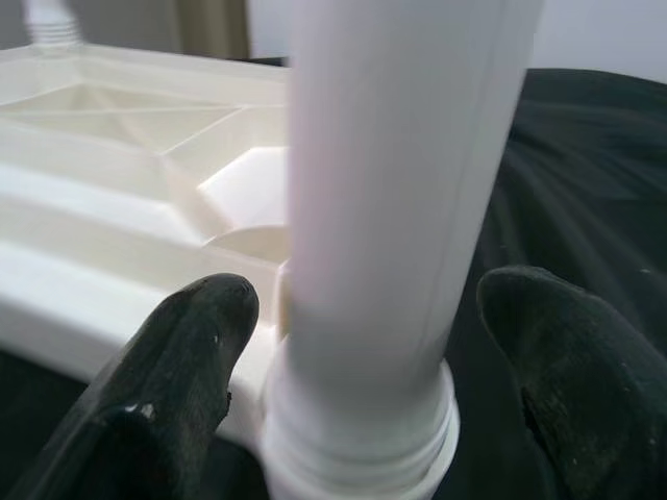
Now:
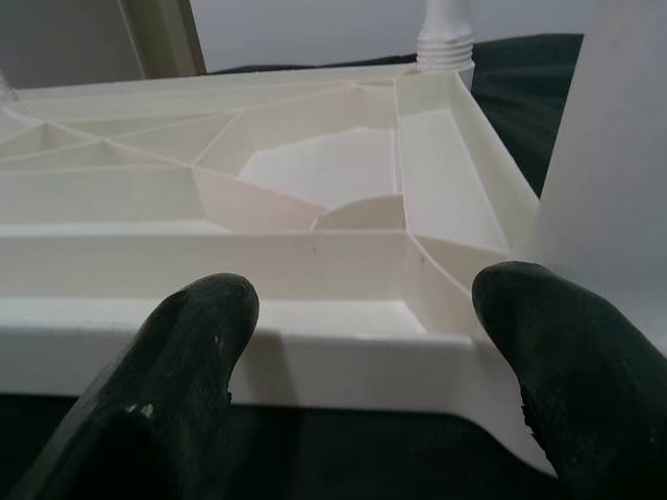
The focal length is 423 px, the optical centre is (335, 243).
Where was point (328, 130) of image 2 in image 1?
hidden
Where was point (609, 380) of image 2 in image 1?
on the gripper
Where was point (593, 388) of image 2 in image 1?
on the gripper
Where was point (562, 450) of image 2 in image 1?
on the gripper
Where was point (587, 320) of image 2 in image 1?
on the gripper
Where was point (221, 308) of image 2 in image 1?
on the gripper
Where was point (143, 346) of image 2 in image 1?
on the gripper
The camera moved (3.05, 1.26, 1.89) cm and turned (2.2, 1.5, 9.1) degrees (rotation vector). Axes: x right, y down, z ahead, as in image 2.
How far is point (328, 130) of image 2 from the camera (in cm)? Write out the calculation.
In image 1: hidden, so can't triangulate
Depth ~ 30.5 cm
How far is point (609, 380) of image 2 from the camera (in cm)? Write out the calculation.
In image 1: it moves with the camera, so can't triangulate
Depth ~ 6.1 cm
